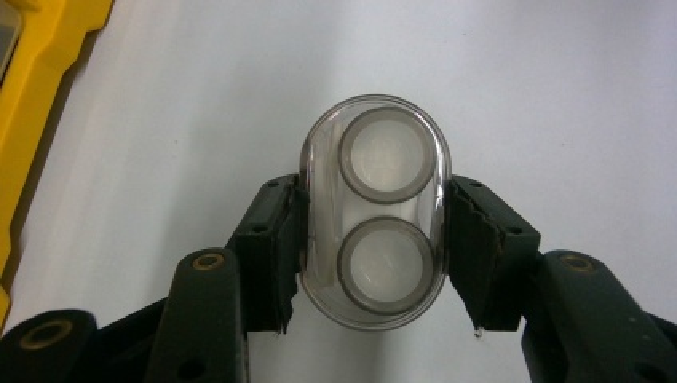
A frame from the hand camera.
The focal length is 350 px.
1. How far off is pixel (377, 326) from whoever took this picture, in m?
0.08 m.
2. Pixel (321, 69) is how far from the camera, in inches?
7 in.
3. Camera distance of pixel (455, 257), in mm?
87 mm.
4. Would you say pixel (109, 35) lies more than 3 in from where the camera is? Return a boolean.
True
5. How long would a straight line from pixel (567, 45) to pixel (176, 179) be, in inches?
8 in.
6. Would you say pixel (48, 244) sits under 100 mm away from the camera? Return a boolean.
False
